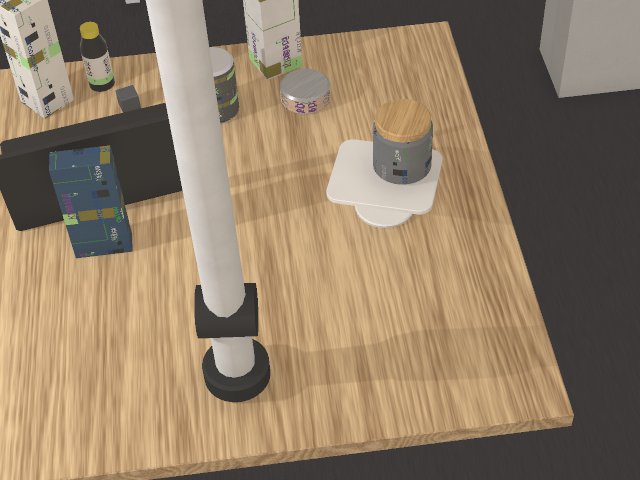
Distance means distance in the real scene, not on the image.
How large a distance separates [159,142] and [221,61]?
0.23 meters

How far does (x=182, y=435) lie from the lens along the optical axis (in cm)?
150.9

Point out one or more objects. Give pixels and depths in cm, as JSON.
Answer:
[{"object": "bottle", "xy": [96, 58], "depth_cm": 192.4}, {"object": "box", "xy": [91, 201], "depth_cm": 163.8}]

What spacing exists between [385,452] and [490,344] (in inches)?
31.71

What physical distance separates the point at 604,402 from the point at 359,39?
37.07 inches

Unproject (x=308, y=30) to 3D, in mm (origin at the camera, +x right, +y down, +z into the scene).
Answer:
(-33, -599, 3260)

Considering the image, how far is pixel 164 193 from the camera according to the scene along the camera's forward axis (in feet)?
5.90

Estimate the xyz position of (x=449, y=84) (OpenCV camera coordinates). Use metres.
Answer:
(0.222, -0.267, 1.954)

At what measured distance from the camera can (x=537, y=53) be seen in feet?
10.34

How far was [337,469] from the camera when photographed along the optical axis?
2.31m

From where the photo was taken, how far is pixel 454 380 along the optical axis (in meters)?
1.55

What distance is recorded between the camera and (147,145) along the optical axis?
5.505ft

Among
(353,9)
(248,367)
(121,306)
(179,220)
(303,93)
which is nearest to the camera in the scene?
(248,367)

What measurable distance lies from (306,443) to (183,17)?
64.8 centimetres

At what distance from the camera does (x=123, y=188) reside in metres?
1.75

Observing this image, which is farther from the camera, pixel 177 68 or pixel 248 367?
pixel 248 367

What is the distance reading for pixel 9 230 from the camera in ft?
5.80

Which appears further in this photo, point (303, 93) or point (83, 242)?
point (303, 93)
